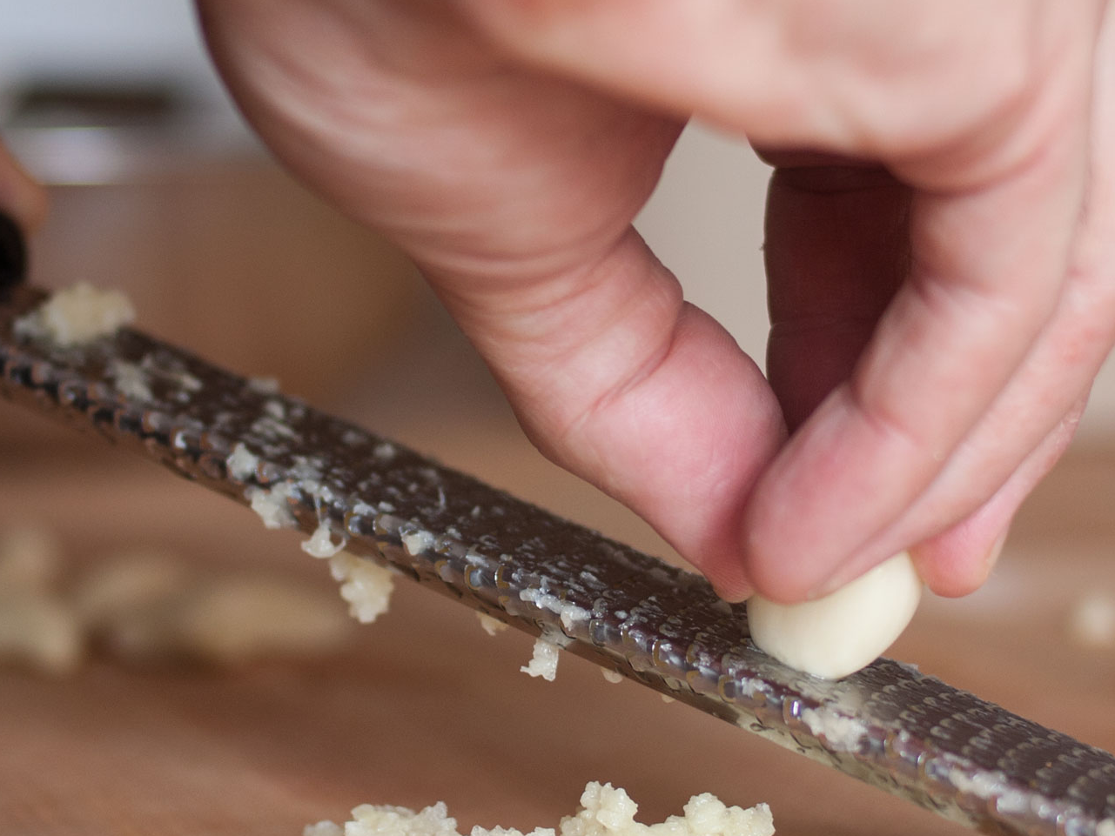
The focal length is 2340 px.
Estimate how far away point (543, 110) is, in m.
0.218
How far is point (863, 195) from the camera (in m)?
0.269
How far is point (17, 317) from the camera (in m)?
0.302
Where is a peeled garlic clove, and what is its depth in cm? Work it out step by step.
Pixel: (840, 621)
Opposite edges: (762, 650), (921, 591)
Span in the image = sqrt((921 - 762)^2 + (650 - 591)^2) = 170 px
Real span: about 1.8 cm
Distance = focal length * real span / span in the image = 2340 * 1.8 / 170 = 24.8 cm
